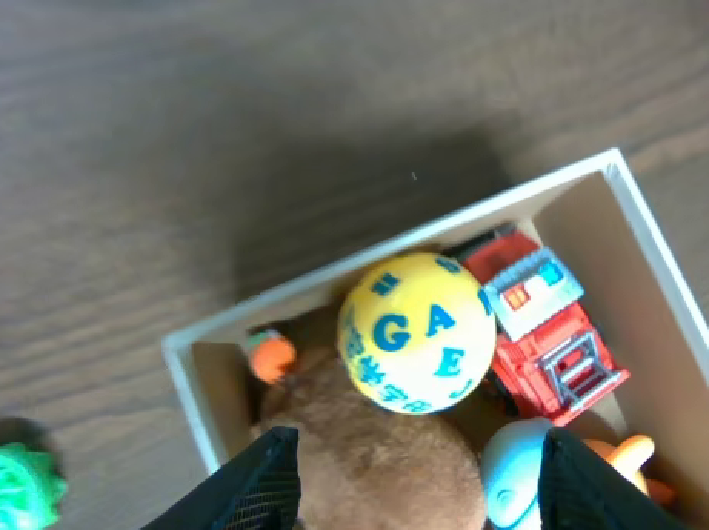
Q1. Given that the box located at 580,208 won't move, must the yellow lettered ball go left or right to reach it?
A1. Right

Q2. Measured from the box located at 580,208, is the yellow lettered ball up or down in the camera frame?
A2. Down

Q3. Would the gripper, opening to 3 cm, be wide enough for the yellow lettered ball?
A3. No

